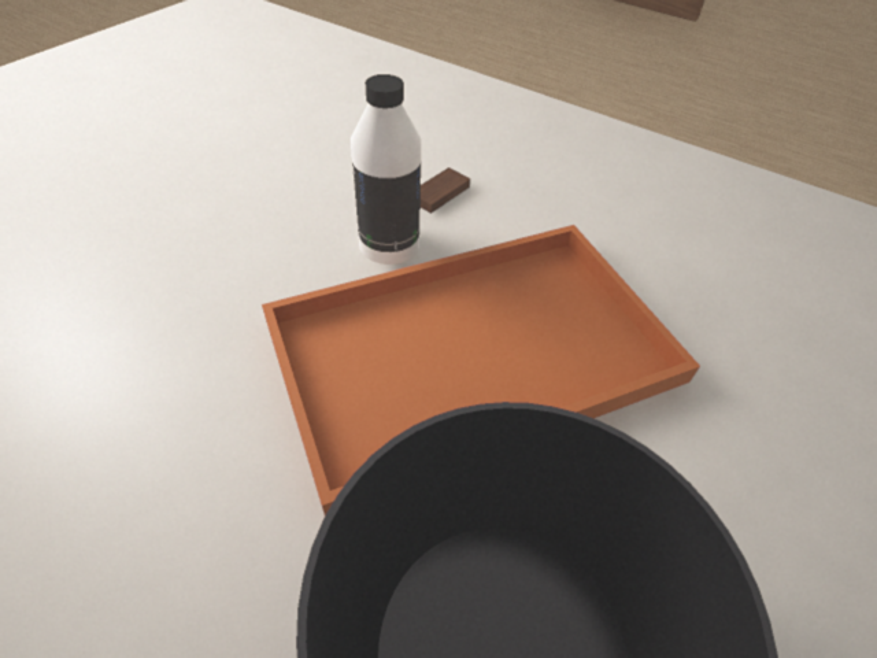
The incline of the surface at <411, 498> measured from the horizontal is 75 deg.
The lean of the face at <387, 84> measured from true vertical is 89 deg.
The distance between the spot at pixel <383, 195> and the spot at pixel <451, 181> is 152 millimetres.
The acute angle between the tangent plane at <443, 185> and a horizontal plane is 1 deg.
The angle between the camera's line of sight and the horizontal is 49 deg.
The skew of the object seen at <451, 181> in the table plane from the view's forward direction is 38 deg.
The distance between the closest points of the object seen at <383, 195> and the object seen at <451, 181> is 34 millimetres.
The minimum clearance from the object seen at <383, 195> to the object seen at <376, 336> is 29 millimetres.
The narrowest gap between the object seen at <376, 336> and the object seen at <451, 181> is 89 millimetres.
